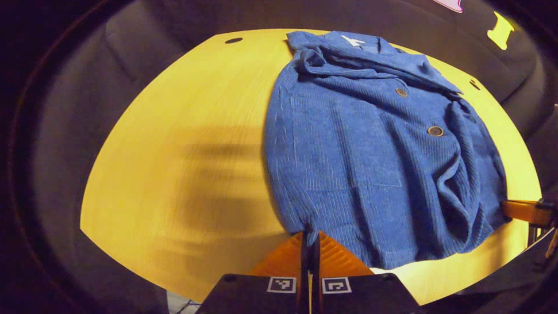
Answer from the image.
### I'd like to know the distance between the surface at (x=214, y=275) and the surface at (x=276, y=219).
3.5 inches.

### How much distance separates the camera from the surface at (x=276, y=219)?
6.1 inches.

### which one is more distant the surface at (x=299, y=99) or the surface at (x=214, y=275)
The surface at (x=299, y=99).

### I'd like the distance from the camera to the surface at (x=451, y=177).
5.3 inches.

